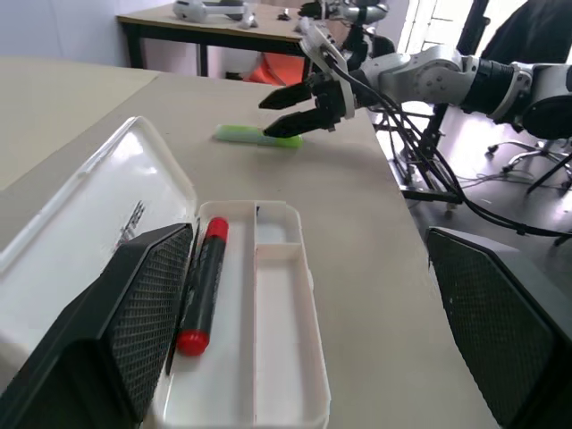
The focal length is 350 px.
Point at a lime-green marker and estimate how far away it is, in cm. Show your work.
Location: (227, 133)
Edge pixels: (217, 131), (302, 141)
Span in pixels = sqrt((302 - 217)^2 + (141 - 131)^2) = 86 px
Physical span: about 11.1 cm
Distance from the camera = focal length * physical span / span in pixels = 350 * 11.1 / 86 = 45.2 cm
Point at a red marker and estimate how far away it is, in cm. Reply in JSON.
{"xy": [193, 337], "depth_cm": 19.7}
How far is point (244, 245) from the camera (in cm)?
28.2
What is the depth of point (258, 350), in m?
0.209
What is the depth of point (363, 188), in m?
0.385
